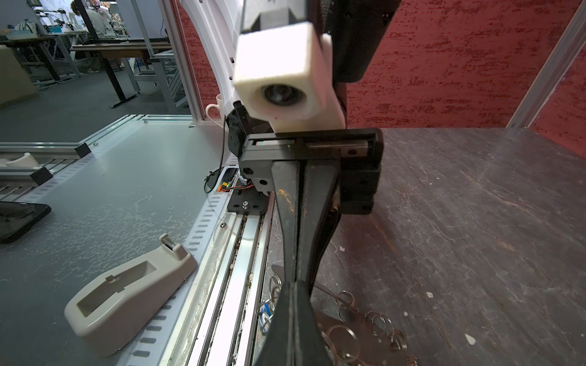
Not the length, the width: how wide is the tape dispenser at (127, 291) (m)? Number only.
0.070
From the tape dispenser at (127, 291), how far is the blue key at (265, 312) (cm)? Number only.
15.1
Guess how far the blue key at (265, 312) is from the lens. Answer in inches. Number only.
9.8
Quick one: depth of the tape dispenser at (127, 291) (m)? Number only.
0.218
